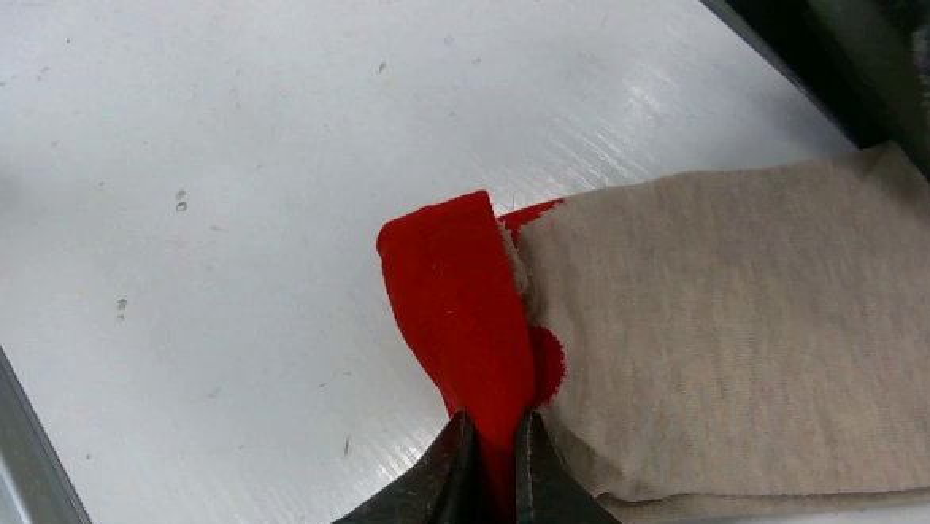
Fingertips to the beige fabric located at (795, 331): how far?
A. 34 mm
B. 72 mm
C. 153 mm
B. 72 mm
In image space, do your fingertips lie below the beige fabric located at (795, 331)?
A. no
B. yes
B. yes
